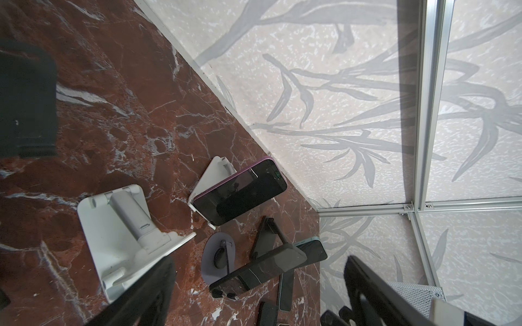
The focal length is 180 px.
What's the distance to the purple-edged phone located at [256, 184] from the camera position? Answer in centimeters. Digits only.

28.6

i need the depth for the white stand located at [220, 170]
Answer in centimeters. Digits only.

37.0

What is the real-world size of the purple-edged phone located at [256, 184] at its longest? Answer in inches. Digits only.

5.6

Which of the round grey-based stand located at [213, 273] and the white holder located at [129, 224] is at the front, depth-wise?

white holder

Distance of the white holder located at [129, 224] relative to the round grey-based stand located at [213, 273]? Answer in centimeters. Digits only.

18.9

